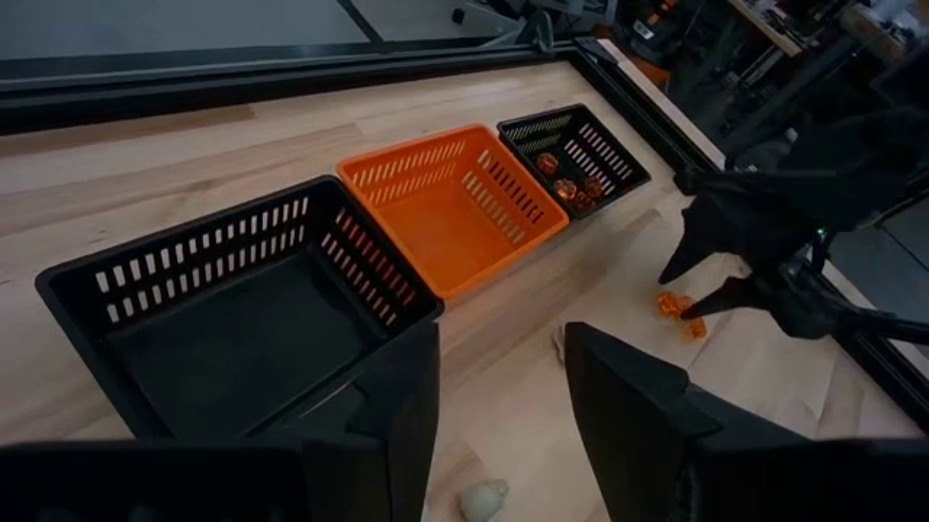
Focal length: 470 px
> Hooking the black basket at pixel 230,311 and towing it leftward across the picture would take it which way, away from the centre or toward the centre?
Away from the centre
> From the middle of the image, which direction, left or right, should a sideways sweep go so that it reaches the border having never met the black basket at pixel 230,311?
Right
